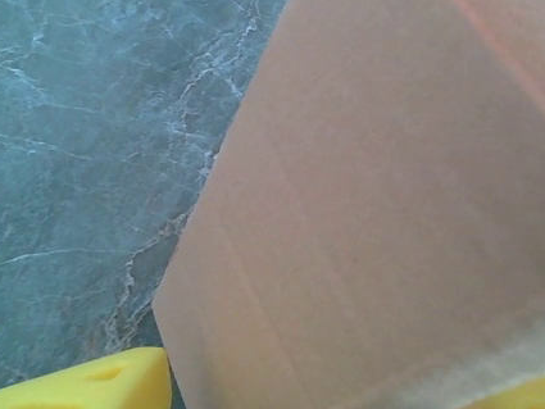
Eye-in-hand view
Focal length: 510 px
Depth comparison of the point at <108, 226> and the point at <185, 258>: the farther is the point at <108, 226>.
The direct distance between the point at <184, 225> and the point at <103, 163> works out to 0.027 m.
From where the picture was taken, the point at <204, 163> is about 0.152 m away.
The depth of the point at <184, 225> exceeds that of the point at <14, 381> by 0.030 m.
Looking through the camera, the point at <1, 308> is about 0.115 m away.
A straight line from the point at <14, 381> to the point at <185, 258> would be 0.049 m long.
